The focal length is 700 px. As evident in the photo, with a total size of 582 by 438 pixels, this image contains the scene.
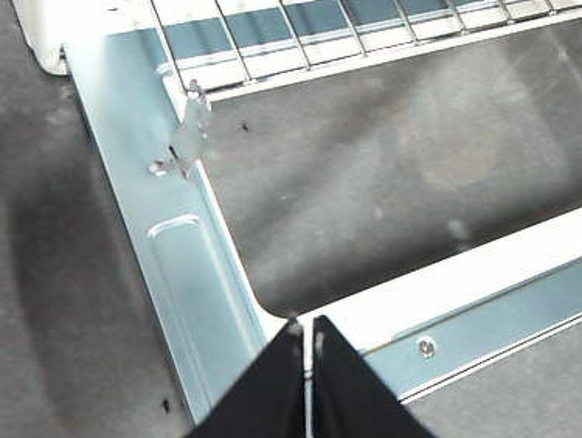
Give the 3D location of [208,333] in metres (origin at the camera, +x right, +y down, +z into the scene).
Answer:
(-0.027, 0.038, 0.237)

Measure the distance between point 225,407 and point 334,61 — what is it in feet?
0.72

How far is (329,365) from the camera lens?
0.10 metres

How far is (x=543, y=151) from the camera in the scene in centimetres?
36.1

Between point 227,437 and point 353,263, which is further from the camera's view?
point 353,263

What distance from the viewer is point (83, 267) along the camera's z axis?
0.898 ft

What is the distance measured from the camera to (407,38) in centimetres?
31.3

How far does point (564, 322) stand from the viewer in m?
0.27

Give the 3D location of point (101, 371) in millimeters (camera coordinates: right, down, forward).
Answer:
(-68, 55, 262)

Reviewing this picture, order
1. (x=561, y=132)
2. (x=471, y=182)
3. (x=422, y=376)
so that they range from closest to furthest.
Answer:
(x=422, y=376) → (x=471, y=182) → (x=561, y=132)

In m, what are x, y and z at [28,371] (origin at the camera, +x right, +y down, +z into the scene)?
(-0.092, 0.053, 0.256)

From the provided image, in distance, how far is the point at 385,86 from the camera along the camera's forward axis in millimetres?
348

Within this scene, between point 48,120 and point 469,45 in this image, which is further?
point 469,45

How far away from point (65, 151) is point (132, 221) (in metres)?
0.07

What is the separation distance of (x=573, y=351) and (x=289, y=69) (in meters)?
0.18

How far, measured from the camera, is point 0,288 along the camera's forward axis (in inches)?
10.35

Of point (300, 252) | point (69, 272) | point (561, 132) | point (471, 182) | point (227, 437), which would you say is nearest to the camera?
point (227, 437)

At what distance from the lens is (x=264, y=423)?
8.6 cm

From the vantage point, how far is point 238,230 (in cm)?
29.7

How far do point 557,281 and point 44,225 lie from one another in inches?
7.94

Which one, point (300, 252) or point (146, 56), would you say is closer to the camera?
point (146, 56)

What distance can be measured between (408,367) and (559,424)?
9.9cm

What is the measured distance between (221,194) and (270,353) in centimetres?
20.1
